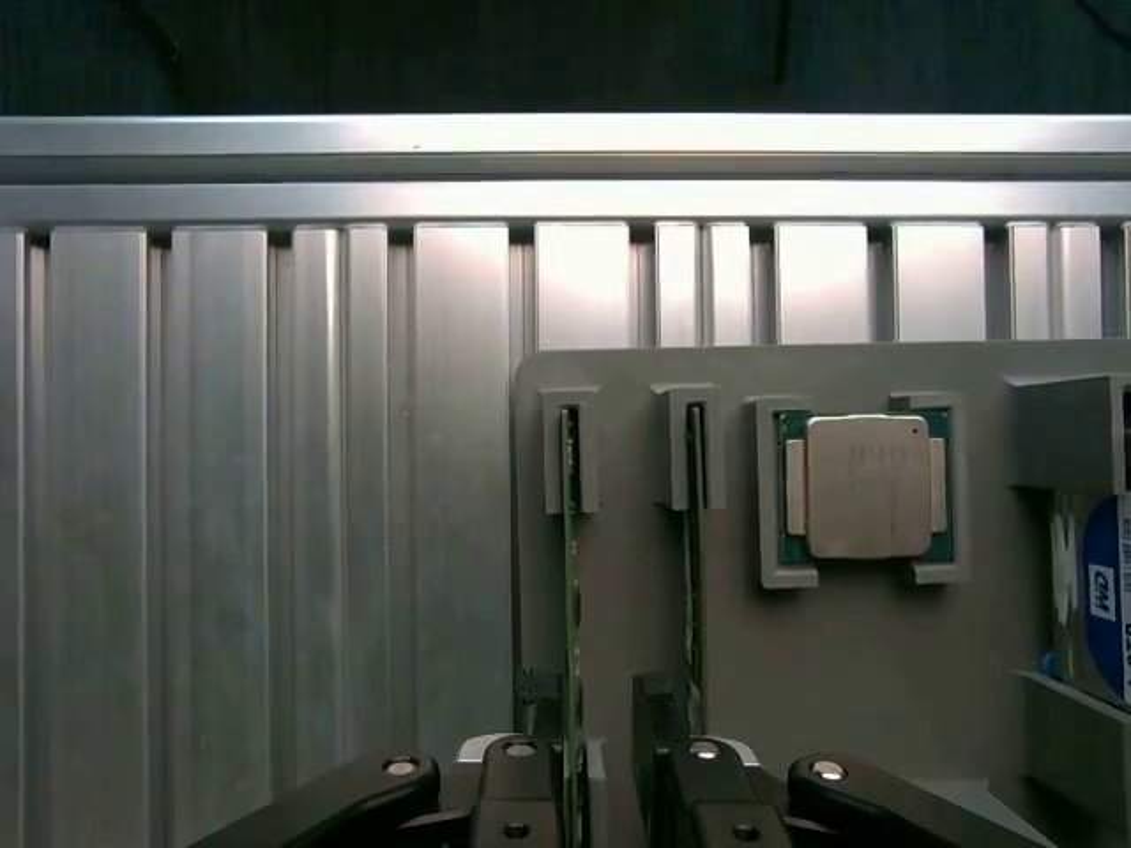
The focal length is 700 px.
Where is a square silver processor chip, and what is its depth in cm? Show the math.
Position in the image: (866, 460)
Edge pixels: (866, 415), (870, 558)
Span in pixels = √((870 − 866)² + (558 − 415)²) = 143 px
Actual span ≈ 4.3 cm
Distance = focal length × actual span / span in pixels = 700 × 4.3 / 143 = 21.0 cm
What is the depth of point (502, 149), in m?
0.23
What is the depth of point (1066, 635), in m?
0.21
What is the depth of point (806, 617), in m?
0.22
